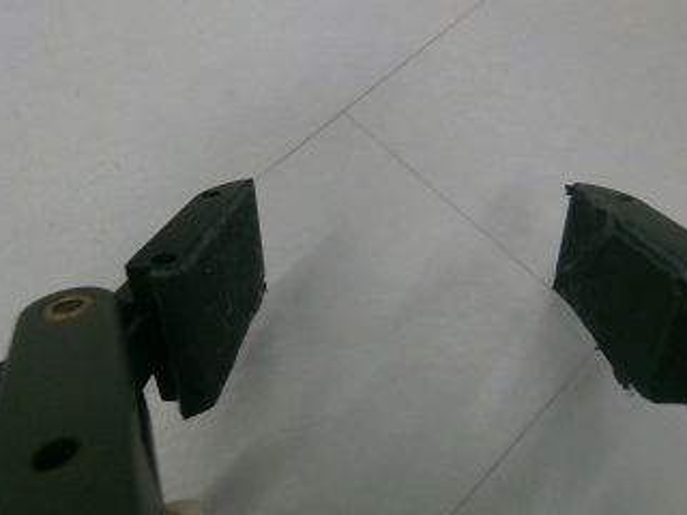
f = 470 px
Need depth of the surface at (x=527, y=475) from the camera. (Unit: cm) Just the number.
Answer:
9.7
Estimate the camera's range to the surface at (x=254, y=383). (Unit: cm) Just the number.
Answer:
11.1
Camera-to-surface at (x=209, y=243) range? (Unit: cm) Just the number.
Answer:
8.1
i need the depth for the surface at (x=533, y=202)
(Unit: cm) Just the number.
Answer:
11.9
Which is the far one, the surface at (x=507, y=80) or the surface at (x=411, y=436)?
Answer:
surface at (x=507, y=80)
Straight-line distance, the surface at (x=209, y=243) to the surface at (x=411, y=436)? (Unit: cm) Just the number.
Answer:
6.1
